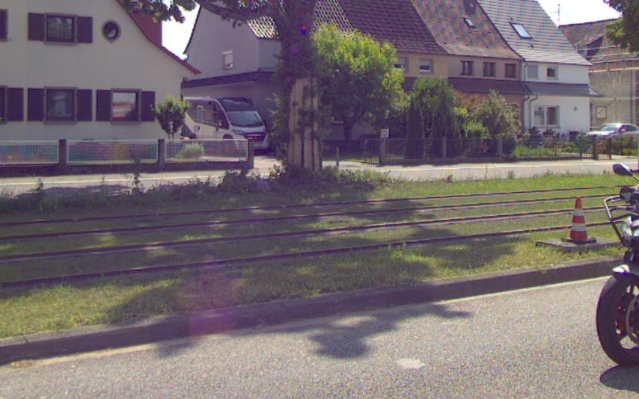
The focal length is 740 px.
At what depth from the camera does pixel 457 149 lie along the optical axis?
31.5 m

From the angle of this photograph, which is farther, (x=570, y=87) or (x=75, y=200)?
(x=570, y=87)

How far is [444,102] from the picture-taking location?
3108 cm

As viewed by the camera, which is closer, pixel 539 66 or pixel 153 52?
pixel 153 52

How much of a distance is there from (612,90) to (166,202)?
162ft

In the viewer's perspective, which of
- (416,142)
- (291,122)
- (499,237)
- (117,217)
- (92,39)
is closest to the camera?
(499,237)

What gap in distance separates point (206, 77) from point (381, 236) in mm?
32394

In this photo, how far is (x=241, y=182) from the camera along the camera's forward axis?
605 inches

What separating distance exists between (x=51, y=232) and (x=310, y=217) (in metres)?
3.86

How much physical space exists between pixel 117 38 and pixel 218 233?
69.1ft

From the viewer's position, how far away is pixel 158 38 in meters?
31.6

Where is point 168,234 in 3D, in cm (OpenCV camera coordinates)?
(-196, 44, 958)

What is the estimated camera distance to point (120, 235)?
32.0 feet

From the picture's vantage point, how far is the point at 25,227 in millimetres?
10334

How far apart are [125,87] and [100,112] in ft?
4.97

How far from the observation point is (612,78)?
55.3 metres

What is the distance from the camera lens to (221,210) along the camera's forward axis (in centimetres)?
1259

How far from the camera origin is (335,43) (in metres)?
33.7

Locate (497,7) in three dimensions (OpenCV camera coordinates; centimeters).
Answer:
(1235, -1284, 5091)

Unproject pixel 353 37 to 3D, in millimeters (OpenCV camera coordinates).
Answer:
(1667, -7562, 35321)

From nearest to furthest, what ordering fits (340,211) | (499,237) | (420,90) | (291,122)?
(499,237)
(340,211)
(291,122)
(420,90)

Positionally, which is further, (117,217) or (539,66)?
(539,66)

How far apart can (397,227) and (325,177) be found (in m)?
6.25
